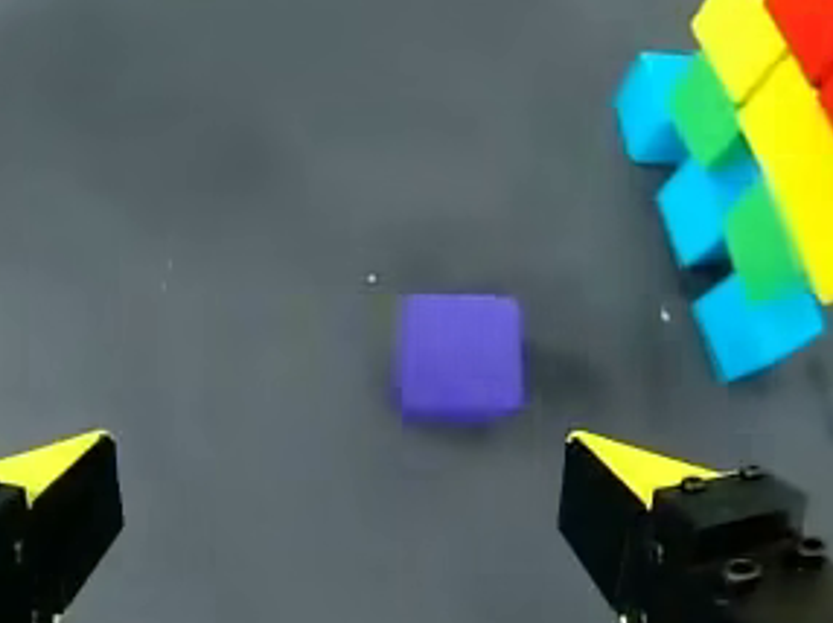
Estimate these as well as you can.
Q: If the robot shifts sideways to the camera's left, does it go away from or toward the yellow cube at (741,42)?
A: Away from.
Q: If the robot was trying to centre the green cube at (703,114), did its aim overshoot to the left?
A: Yes.
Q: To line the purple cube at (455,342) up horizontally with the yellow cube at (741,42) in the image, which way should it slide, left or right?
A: Right.
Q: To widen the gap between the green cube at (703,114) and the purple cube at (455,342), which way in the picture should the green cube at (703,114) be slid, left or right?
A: Right.
